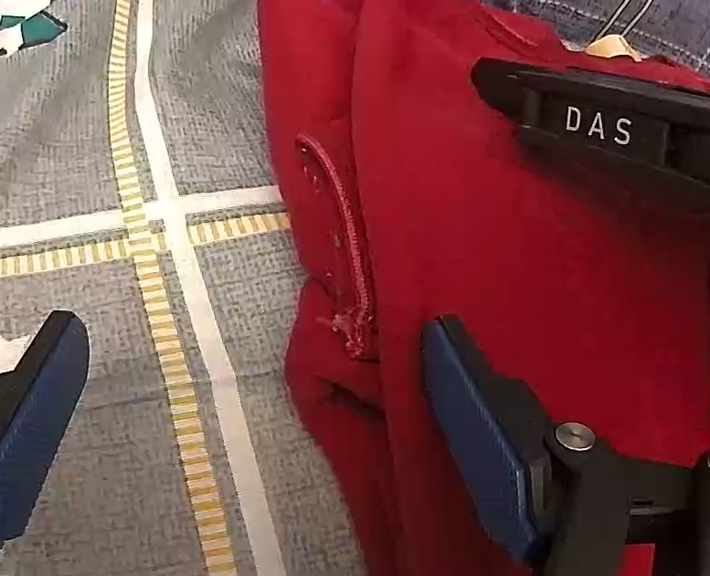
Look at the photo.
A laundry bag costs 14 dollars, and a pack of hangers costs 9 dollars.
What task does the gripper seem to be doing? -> It seems to be handling a piece of clothing, perhaps to pick it up or fold it.
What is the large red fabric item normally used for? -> It is normally worn as clothing.
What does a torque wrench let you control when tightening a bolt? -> It lets you control how much torque is applied to the bolt.
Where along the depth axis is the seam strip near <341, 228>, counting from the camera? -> ~13.4 centimetres
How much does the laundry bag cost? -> The laundry bag costs 14 dollars.
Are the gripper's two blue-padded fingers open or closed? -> Open
